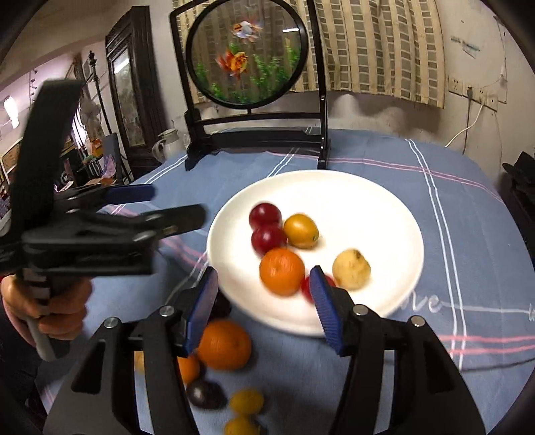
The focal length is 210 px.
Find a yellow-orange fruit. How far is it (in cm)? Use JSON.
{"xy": [301, 230], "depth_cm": 22.0}
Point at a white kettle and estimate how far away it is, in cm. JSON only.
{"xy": [167, 143], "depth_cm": 93.5}
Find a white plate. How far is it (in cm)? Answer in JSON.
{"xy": [367, 207], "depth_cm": 26.6}
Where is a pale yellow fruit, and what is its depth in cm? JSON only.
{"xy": [351, 269], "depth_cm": 17.0}
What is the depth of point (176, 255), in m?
0.26
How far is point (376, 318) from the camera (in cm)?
6.7
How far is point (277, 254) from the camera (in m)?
0.19
